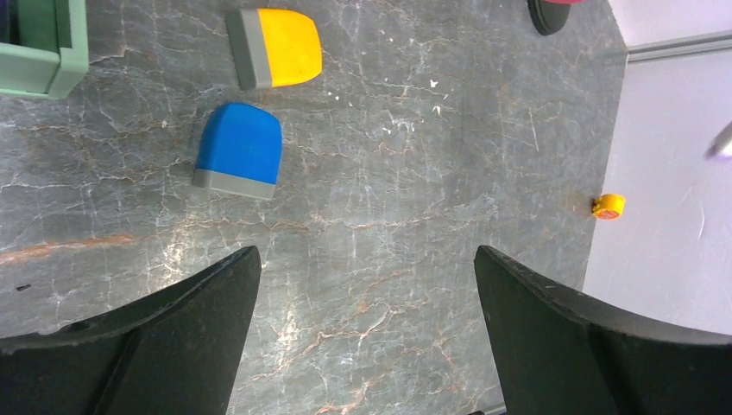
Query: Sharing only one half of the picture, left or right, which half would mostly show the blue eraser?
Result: left
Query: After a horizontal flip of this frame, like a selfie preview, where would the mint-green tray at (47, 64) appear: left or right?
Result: right
